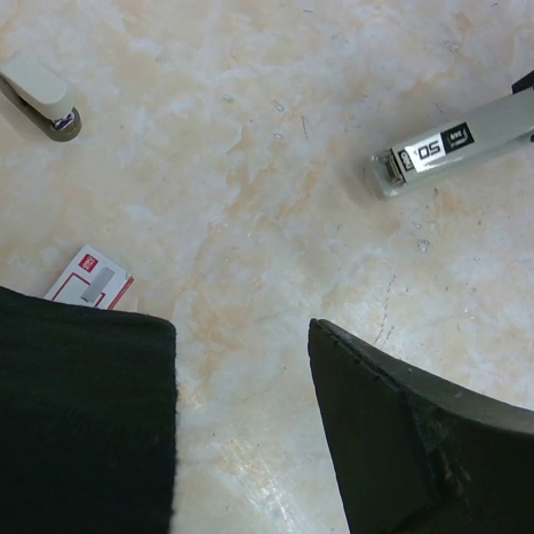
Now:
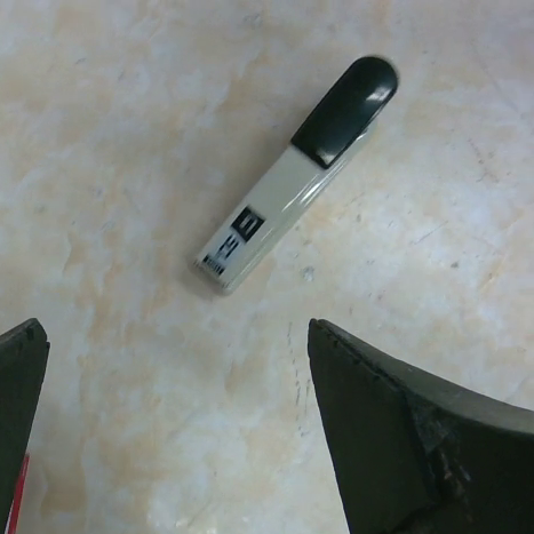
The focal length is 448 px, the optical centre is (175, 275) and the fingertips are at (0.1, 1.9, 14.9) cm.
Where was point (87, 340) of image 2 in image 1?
[223, 212]
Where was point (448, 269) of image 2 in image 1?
out of view
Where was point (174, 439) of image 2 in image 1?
[261, 323]
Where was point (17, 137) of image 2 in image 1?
[234, 40]
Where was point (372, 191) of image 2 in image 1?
[497, 208]
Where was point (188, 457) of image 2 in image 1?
[267, 343]
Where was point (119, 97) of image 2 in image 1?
[326, 50]
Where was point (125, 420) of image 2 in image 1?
[227, 289]
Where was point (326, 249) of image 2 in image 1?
[444, 234]
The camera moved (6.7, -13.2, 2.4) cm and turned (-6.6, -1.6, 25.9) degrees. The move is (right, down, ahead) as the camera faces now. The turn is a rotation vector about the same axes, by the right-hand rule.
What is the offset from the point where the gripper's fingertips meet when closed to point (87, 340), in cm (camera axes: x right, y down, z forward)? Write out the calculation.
Same point in image 1: (223, 212)
Lens distortion: small
Corrected for the turn = (223, 212) rotated by (6.6, 1.6, -25.9) degrees = (192, 142)
Parallax in y = 142 − 340 = -198 px
Pixels from centre = 142 − 275 = -133 px
Depth = (focal length × move down − pixels from centre × move ahead) / parallax = (448 × (-13.2) − (-133) × 2.4) / (-198) = (-5913.6 − (-319.2)) / (-198) = -5594.4 / (-198) = 28.3 cm
Right of the camera = (x − centre x) × depth / focal length = (87 − 175) × 28.3 / 448 = -5.6 cm
Down from the camera = (y − centre y) × depth / focal length = (340 − 275) × 28.3 / 448 = 4.1 cm
Offset = (right, down, depth) − fingertips = (-5.6, 4.1, 28.3) − (0.1, 1.9, 14.9) = (-5.7, 2.2, 13.4) cm
Between the fingers? no
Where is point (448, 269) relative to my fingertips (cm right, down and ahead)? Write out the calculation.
Same point in image 1: out of view, so can't triangulate
Estimated depth ≈ 27.2 cm
Right of the camera ≈ 16.8 cm
Down from the camera ≈ -0.4 cm
Offset = (right, down, depth) − fingertips = (16.8, -0.4, 27.2) − (0.1, 1.9, 14.9) = (16.7, -2.3, 12.3) cm
Between the fingers? no
